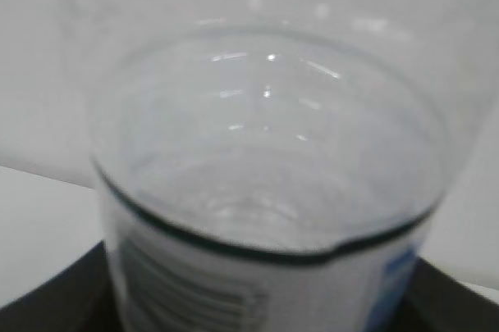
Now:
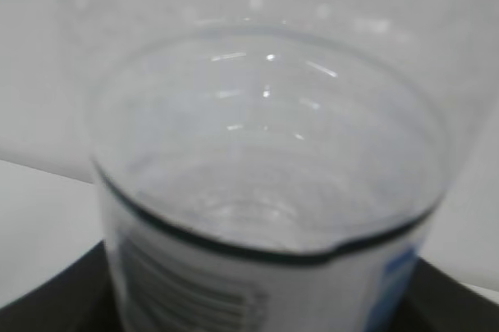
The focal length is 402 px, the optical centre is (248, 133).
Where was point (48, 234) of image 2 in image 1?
[52, 240]
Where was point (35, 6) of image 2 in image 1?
[36, 12]
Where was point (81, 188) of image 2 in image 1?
[84, 193]
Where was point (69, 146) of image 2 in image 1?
[71, 151]
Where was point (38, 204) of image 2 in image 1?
[42, 210]
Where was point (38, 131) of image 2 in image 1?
[41, 137]
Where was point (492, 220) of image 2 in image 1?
[496, 218]
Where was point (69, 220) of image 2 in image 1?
[72, 226]
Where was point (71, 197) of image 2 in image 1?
[74, 203]
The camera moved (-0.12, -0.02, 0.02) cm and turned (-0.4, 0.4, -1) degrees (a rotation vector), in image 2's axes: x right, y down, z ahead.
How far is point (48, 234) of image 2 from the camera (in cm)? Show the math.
Match in image 1: (52, 240)
Lens distortion: small
With the camera's turn undone = (52, 240) rotated by (0.4, -0.4, 1) degrees = (47, 234)
Shift in x = 47 − 48 = -1 px, too small to triangulate
Depth by eye ≈ 39.0 cm
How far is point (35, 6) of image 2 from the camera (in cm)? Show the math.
Match in image 1: (36, 12)
Lens distortion: small
With the camera's turn undone = (36, 12) rotated by (0.4, -0.4, 1) degrees = (34, 5)
Shift in x = 34 − 35 = -1 px, too small to triangulate
Depth by eye ≈ 38.1 cm
